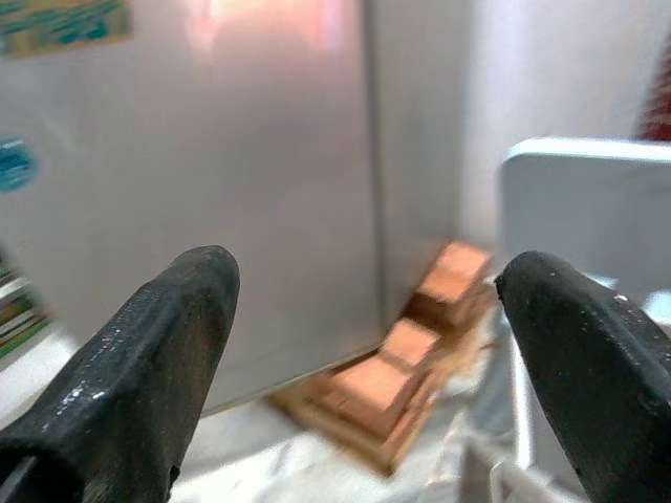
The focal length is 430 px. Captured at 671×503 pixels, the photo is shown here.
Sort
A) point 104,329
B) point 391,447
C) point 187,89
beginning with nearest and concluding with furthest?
point 104,329, point 187,89, point 391,447

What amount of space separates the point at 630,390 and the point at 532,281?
31 millimetres

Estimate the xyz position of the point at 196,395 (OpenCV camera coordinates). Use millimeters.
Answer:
(-25, 27, 77)

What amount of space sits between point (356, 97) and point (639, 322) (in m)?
0.51

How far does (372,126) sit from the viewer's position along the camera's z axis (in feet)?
1.87

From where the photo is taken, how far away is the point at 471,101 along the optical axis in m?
0.87

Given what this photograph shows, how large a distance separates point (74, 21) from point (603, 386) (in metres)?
0.47

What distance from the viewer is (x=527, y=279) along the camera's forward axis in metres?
0.09

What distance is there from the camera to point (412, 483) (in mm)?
804

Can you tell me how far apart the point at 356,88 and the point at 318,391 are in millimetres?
582

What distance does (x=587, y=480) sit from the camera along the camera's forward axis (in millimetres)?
74

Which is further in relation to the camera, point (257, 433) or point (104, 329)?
point (257, 433)

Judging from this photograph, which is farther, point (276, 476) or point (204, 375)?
point (276, 476)

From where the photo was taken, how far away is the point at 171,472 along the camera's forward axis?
70 millimetres

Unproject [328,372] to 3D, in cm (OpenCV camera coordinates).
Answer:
(-1.3, 23.6, 80.2)

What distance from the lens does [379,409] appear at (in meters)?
0.73

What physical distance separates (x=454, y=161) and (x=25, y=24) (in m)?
0.74

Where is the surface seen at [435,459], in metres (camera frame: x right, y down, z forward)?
(0.196, 0.416, 0.830)

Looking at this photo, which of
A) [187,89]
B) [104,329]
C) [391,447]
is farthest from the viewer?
[391,447]

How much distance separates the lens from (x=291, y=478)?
33.16 inches

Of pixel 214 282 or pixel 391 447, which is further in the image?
pixel 391 447

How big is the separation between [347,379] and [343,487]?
225 millimetres

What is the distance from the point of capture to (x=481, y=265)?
37.98 inches
